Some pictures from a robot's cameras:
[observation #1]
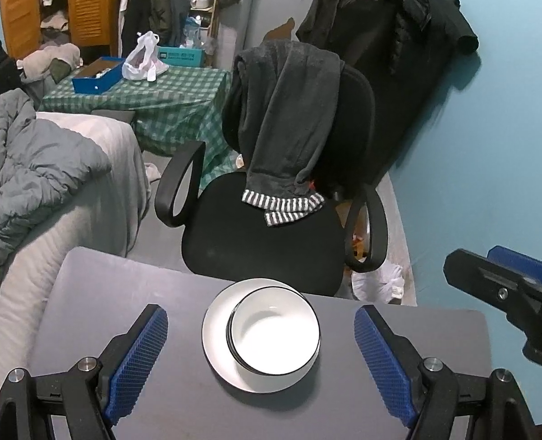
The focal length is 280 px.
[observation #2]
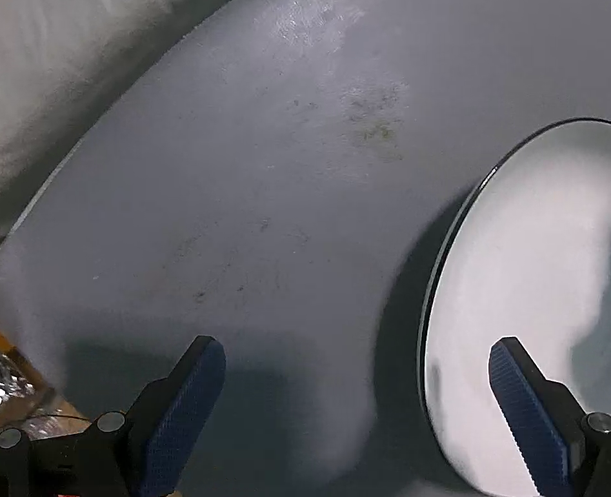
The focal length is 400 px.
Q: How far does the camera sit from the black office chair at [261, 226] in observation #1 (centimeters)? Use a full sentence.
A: The black office chair at [261, 226] in observation #1 appears at a camera distance of 78.9 cm.
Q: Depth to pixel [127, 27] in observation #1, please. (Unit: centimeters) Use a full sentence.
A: The camera's distance to pixel [127, 27] in observation #1 comes out to 136.0 cm.
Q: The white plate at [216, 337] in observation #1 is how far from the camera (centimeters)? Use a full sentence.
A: The white plate at [216, 337] in observation #1 is at a depth of 34.6 cm.
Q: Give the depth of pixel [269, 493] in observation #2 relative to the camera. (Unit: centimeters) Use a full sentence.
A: The distance from the camera to pixel [269, 493] in observation #2 is 14.7 cm.
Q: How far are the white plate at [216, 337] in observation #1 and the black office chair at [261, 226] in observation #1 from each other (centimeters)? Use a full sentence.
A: The distance separating the white plate at [216, 337] in observation #1 and the black office chair at [261, 226] in observation #1 is roughly 46.7 cm.
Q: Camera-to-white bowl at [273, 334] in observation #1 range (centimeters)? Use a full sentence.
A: From where the picture was taken, the white bowl at [273, 334] in observation #1 is about 31.0 cm away.
